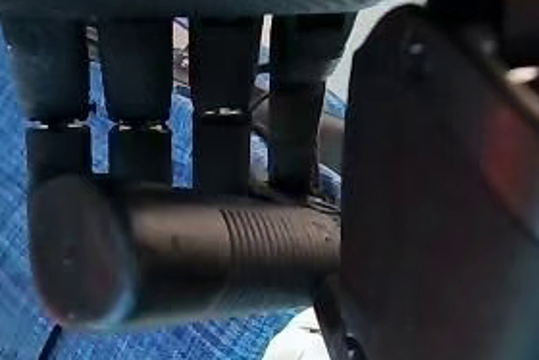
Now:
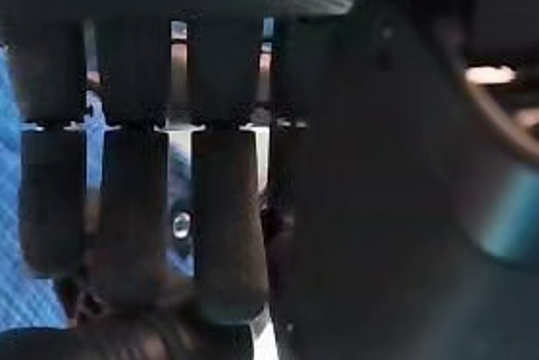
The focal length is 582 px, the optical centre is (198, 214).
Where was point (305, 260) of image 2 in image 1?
on the gripper
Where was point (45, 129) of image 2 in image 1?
on the gripper
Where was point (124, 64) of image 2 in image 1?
on the gripper
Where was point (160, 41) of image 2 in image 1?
on the gripper
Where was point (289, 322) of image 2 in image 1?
on the gripper
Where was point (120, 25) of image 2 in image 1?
on the gripper
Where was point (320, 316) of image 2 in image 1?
on the gripper
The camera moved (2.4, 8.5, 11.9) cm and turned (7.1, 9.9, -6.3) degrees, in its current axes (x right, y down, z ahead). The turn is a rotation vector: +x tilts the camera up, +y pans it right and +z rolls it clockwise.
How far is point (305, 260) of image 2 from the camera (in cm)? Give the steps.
In image 1: it moves with the camera, so can't triangulate
Estimated depth: about 8.5 cm
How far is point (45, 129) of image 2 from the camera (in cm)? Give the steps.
In image 1: it moves with the camera, so can't triangulate
Estimated depth: about 11.9 cm
